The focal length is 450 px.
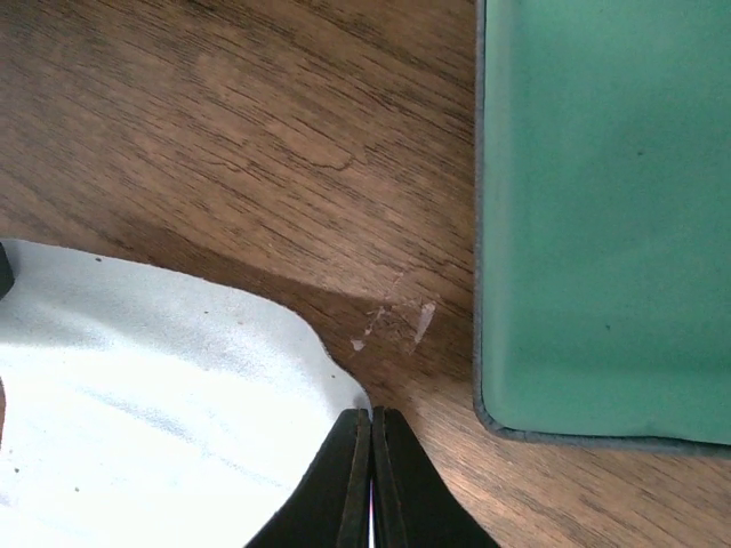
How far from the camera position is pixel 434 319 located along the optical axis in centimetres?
10.8

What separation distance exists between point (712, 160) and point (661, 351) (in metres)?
0.040

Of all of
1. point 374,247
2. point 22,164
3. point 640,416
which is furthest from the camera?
point 22,164

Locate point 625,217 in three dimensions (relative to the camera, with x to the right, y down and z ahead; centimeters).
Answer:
(5.5, -1.2, 9.3)

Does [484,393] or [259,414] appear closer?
[484,393]

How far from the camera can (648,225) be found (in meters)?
0.092

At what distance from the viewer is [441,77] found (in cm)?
9.8

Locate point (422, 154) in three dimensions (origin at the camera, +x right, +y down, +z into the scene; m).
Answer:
(0.013, -0.027, 0.102)

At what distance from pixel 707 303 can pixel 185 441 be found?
0.442ft

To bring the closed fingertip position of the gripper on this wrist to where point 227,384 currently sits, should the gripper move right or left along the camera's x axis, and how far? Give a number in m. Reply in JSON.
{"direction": "left", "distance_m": 0.038}

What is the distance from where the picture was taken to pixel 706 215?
89 mm

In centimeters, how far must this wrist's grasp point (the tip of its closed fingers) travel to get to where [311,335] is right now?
3.1

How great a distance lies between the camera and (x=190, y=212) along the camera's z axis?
0.118 metres

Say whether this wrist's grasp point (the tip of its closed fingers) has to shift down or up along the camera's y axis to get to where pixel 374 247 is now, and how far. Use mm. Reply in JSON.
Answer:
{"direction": "up", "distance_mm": 41}

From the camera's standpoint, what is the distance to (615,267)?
9.5 cm

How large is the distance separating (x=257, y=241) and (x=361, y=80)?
1.85 inches

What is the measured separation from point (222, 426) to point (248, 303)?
0.119ft

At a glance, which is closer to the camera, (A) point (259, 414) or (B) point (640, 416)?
(B) point (640, 416)

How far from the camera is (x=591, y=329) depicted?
98 millimetres

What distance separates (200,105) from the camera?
11.2cm

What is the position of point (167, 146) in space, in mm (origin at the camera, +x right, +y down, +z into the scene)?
(-52, -33, 116)

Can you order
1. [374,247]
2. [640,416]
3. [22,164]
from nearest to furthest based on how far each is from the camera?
[640,416], [374,247], [22,164]

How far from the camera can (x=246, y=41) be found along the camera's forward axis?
10.7 centimetres

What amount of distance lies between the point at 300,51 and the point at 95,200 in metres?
0.072

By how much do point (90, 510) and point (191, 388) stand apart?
0.067 m

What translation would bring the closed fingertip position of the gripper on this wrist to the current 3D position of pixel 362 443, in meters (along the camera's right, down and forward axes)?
(-0.002, -0.004, -0.016)

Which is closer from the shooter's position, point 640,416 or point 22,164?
point 640,416
